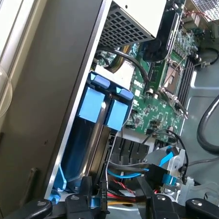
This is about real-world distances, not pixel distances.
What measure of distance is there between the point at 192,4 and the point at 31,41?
36.6 cm

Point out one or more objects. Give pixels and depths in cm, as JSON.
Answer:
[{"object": "disk", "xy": [101, 118], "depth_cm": 17.9}]

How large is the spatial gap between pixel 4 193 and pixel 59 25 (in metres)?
0.18

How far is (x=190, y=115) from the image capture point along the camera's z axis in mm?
505

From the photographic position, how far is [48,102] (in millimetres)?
162

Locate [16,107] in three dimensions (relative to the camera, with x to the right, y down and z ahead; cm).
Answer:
(-11.8, -0.3, 23.6)

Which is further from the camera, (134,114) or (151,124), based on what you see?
(151,124)

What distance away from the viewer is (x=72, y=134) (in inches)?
7.78

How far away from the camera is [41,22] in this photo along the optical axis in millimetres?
269

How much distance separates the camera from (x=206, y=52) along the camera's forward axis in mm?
519

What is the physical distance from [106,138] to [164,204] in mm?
98

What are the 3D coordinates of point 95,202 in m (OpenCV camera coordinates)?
(-0.013, 0.082, 0.168)

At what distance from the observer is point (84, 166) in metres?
0.17

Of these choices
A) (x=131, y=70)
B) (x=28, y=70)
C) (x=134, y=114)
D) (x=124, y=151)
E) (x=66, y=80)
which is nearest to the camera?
(x=66, y=80)

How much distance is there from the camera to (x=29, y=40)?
0.909 feet

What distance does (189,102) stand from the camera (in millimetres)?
517

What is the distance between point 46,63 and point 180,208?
0.17m

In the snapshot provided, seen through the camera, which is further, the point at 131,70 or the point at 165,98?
the point at 165,98
